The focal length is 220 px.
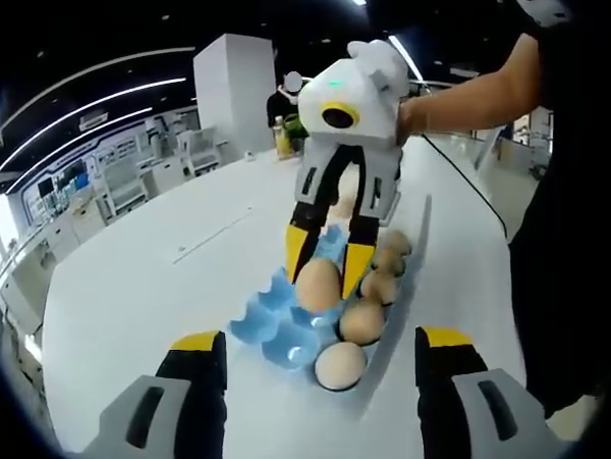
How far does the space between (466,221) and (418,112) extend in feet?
1.028

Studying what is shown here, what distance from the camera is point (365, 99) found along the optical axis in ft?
0.382

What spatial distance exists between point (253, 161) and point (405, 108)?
0.939 metres

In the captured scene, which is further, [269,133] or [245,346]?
[269,133]

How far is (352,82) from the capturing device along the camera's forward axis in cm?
11.5

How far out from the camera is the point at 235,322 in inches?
8.19

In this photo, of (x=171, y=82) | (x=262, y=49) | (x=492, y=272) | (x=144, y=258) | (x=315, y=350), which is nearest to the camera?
(x=315, y=350)

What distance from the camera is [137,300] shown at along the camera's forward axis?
273mm

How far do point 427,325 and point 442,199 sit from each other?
394 millimetres

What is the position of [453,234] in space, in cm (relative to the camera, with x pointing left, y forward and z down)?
(-28.4, 34.5, 0.8)

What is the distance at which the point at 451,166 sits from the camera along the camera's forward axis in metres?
0.747

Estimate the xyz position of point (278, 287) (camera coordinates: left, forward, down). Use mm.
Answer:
(33, 253, 69)

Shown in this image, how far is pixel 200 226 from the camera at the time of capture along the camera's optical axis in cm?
47.4

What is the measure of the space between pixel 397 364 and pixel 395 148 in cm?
20.4

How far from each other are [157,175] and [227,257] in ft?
7.630

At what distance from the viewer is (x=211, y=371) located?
0.222 feet

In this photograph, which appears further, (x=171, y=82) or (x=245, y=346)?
(x=171, y=82)

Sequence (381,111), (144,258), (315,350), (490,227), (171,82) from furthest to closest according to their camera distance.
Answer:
(171,82) → (144,258) → (490,227) → (315,350) → (381,111)

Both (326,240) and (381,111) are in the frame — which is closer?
(381,111)

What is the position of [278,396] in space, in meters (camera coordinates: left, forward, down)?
(0.028, 0.159, 0.157)

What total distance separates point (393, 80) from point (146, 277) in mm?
464

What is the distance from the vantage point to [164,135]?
8.158ft

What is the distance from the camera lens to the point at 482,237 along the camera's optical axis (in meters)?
0.324
